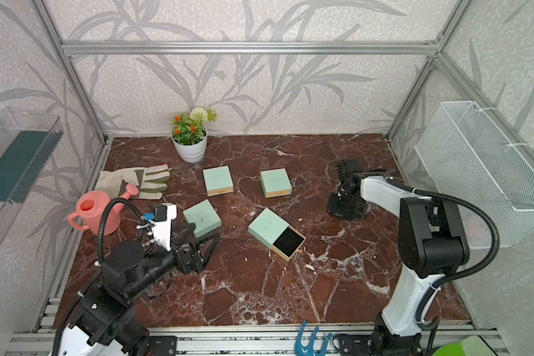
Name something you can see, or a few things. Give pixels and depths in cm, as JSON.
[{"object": "mint jewelry box", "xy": [276, 183], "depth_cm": 105.5}, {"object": "potted plant white pot", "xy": [195, 152], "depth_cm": 109.5}, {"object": "beige gardening gloves", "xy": [151, 181], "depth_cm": 107.6}]
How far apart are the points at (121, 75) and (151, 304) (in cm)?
74.8
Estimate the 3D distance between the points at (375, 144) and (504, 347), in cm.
71.4
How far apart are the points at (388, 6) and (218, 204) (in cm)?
79.6
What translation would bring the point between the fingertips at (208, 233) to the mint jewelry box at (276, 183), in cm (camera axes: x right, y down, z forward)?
20.5, -8.9, 36.8
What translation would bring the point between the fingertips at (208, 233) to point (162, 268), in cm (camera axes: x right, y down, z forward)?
-8.2, 4.7, -9.0
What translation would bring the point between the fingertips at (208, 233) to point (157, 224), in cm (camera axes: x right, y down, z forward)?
-9.3, -3.7, -8.6
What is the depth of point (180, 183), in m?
1.082
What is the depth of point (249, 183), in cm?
108.6
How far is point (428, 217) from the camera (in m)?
0.570
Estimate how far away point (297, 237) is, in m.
0.933
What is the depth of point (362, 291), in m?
0.849
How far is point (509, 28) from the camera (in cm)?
75.0
